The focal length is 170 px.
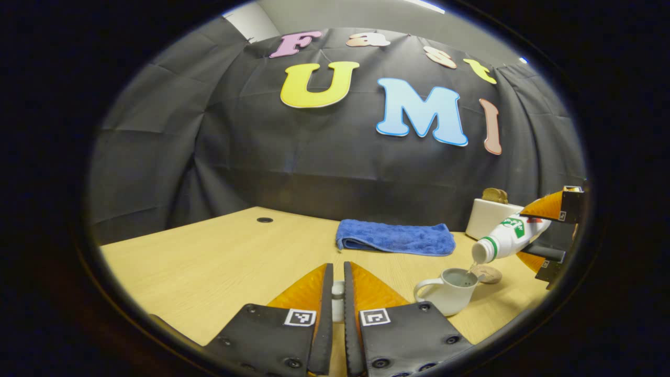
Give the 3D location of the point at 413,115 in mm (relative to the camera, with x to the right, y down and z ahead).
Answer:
(318, -344, 553)

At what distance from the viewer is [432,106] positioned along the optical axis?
528mm

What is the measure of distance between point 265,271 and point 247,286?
0.188 feet

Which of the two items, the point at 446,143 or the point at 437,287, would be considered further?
the point at 446,143

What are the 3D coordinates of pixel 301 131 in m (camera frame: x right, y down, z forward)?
(-0.137, -0.270, 0.623)

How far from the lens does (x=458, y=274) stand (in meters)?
0.168

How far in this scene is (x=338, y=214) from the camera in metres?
0.647

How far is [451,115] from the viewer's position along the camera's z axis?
50.6 centimetres

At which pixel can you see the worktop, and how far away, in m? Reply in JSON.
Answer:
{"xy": [210, 262], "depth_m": 0.226}

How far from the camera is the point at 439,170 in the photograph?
0.550m

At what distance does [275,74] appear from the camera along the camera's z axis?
1.944 ft

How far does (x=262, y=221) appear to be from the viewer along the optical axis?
0.528m

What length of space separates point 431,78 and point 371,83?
1.050 feet

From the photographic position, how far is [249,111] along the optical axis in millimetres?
601

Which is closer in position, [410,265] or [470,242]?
[410,265]

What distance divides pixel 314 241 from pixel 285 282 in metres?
0.204

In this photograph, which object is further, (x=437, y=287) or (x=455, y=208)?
(x=455, y=208)

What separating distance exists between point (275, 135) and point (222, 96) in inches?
18.73
